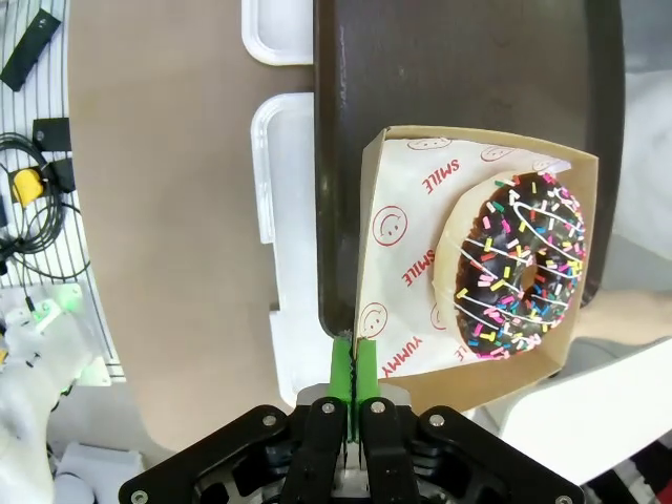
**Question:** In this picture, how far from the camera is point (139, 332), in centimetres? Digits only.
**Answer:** 51.0

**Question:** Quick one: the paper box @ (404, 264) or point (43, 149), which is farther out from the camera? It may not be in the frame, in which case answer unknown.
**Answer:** point (43, 149)

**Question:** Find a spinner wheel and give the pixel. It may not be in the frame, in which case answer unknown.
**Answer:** unknown

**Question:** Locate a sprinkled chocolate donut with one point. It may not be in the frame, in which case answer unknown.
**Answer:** (520, 268)

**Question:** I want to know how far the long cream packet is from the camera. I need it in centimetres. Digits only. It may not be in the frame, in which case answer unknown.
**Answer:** unknown

